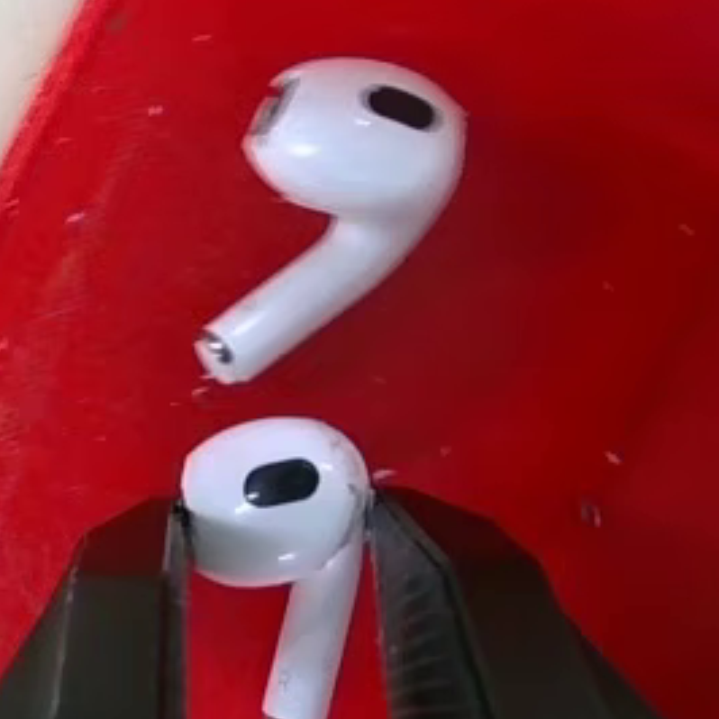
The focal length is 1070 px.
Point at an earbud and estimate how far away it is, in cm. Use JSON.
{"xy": [358, 141], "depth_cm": 9.9}
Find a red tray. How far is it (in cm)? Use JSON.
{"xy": [671, 331], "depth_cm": 11.3}
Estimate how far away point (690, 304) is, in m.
0.113
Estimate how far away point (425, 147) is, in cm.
10.0
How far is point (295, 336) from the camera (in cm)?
10.8
